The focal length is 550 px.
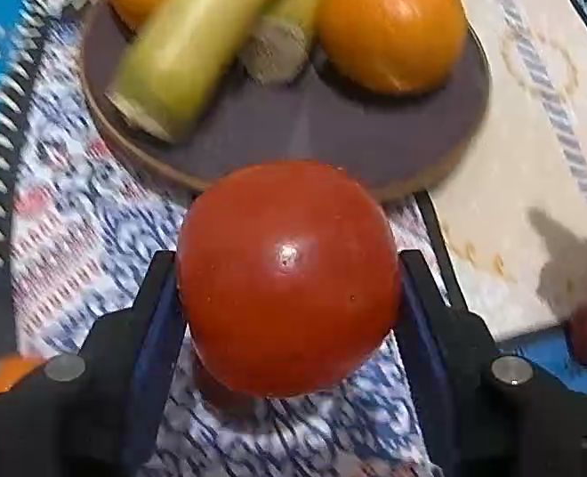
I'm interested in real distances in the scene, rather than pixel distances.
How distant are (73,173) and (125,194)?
23mm

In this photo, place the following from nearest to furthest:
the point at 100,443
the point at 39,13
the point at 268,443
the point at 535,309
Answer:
1. the point at 100,443
2. the point at 268,443
3. the point at 535,309
4. the point at 39,13

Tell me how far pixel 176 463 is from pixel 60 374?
4.21 inches

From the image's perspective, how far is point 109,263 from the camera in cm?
20.0

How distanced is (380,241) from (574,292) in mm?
164

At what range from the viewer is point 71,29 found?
0.248 m

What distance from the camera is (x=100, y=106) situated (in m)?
0.209

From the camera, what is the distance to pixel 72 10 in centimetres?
25.8

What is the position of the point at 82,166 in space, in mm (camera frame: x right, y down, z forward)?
(-86, -27, 210)

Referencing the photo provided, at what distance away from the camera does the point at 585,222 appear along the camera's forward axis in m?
0.244

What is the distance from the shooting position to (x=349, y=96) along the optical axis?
0.814 ft

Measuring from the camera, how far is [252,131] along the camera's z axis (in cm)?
23.3

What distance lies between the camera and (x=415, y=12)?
0.702 ft

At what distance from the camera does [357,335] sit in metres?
0.101

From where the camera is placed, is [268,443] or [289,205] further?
[268,443]

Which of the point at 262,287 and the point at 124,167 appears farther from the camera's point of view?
the point at 124,167

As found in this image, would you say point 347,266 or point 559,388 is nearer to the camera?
point 559,388

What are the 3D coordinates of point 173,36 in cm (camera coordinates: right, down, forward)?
(-4.6, -7.5, 19.3)

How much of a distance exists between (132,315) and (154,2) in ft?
0.569

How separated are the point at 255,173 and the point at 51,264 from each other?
0.123 m

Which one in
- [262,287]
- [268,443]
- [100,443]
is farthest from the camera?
[268,443]

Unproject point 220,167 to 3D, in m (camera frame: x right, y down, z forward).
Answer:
(-0.029, -0.027, 0.212)

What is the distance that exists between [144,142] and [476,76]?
6.22 inches
